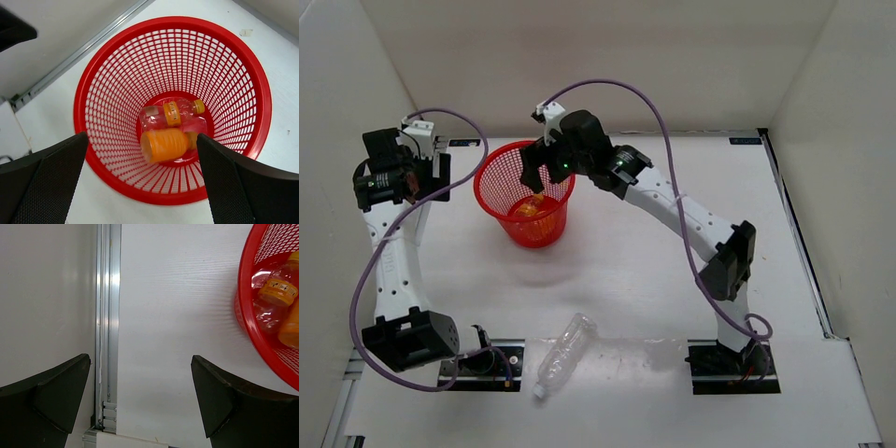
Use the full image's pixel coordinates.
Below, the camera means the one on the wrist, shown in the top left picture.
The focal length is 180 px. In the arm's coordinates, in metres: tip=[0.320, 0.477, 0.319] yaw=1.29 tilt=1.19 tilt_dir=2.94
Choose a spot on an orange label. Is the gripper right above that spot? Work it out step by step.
Orange label: pixel (170, 113)
Spot straight below the gripper: (167, 155)
Error right in the picture: about 0.004 m
Error up in the picture: about 0.090 m
Picture right, in the arm's axes = (cos(yaw), sin(yaw)) = (cos(1.29), sin(1.29)) = (0.277, 0.961)
Picture up, in the arm's axes = (-sin(yaw), cos(yaw)) = (-0.961, 0.277)
Move = error right * picture right + error up * picture up = 0.004 * (0.277, 0.961) + 0.090 * (-0.961, 0.277) = (-0.085, 0.029) m
Target = tip + move = (0.320, 0.477) + (-0.085, 0.029) = (0.235, 0.506) m
Length of the move = sqrt((-0.085)^2 + 0.029^2) = 0.090 m
Lined up (within 0.02 m)? 0.090 >= 0.02, so no
